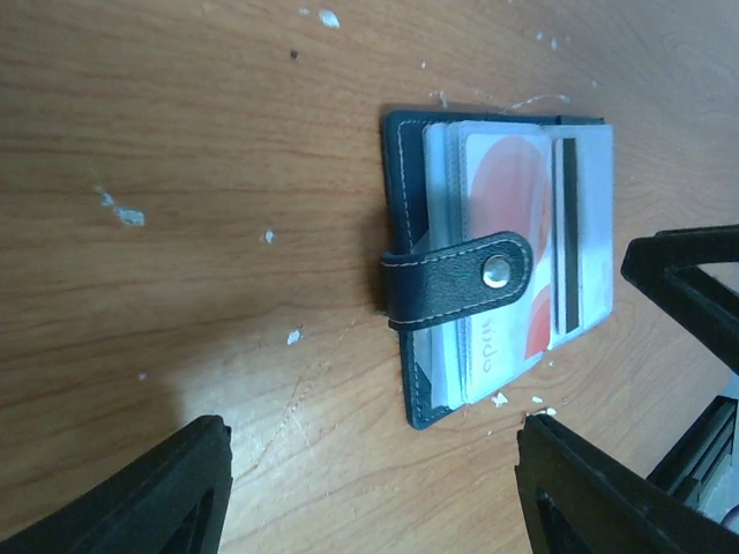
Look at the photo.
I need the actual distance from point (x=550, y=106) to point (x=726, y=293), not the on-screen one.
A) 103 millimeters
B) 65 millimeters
A
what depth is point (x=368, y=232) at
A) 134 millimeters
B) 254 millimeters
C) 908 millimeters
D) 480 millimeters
A
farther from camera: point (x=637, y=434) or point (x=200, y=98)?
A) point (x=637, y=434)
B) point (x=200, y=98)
A
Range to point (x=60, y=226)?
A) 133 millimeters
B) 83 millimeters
B
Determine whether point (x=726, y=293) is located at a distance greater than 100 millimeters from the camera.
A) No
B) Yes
B
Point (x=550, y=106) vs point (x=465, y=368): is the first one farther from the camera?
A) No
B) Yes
B
